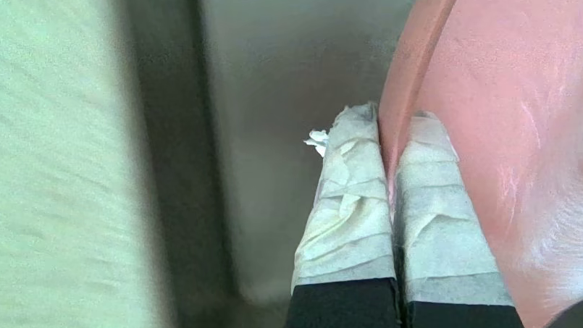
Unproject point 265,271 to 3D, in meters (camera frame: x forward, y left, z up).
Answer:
(0.390, 0.020, -0.087)

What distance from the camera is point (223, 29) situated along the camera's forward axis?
0.364 meters

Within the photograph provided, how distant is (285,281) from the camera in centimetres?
39.4

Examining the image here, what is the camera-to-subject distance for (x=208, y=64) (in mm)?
366

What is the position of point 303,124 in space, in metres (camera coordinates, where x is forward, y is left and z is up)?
(0.385, -0.011, 0.032)

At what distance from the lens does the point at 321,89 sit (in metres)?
0.384

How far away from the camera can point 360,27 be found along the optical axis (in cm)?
38.4

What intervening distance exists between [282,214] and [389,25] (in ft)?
0.598

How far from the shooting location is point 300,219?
39.2 centimetres

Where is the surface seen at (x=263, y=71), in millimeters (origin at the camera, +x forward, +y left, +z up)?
(374, 21, 73)

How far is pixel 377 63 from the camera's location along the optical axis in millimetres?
391

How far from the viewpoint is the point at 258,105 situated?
1.238 ft

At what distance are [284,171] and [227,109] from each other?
0.067 metres

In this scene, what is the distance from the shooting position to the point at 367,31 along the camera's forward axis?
385mm
